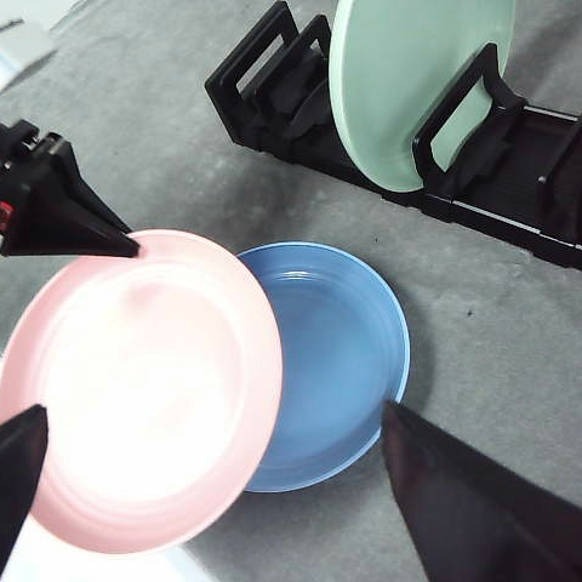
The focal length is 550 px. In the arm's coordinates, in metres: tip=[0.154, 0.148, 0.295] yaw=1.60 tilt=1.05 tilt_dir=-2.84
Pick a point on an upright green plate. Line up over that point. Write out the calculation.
Upright green plate: at (417, 79)
Spot straight below the gripper: below the picture
Error right in the picture ~ 0.084 m
Error up in the picture ~ 0.324 m
Picture right, in the arm's axes = (cos(yaw), sin(yaw)) = (cos(1.60), sin(1.60)) = (-0.029, 1.000)
Picture up, in the arm's axes = (-sin(yaw), cos(yaw)) = (-1.000, -0.029)
Move = error right * picture right + error up * picture up = 0.084 * (-0.029, 1.000) + 0.324 * (-1.000, -0.029) = (-0.326, 0.075) m
New position = tip + move = (0.154, 0.148) + (-0.326, 0.075) = (-0.172, 0.223) m
Length of the move = sqrt((-0.326)**2 + 0.075**2) = 0.335 m
Lined up before moving (within 0.02 m)? 0.335 >= 0.02, so no
